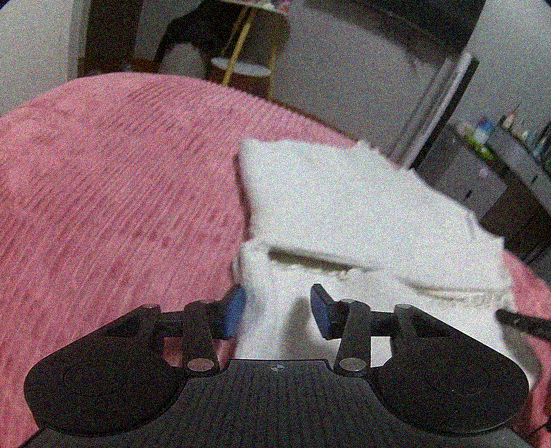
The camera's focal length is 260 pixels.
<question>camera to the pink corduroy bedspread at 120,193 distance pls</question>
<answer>207 millimetres</answer>
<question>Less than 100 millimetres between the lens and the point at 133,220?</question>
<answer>no</answer>
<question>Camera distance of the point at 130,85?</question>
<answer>339 millimetres</answer>
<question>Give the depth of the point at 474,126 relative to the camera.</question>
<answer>1189 millimetres</answer>
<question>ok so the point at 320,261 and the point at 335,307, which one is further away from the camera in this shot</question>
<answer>the point at 320,261</answer>
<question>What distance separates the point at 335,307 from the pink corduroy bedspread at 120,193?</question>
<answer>207 millimetres</answer>
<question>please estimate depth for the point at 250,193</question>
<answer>233 millimetres</answer>
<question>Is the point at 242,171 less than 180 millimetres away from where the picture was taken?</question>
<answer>no</answer>
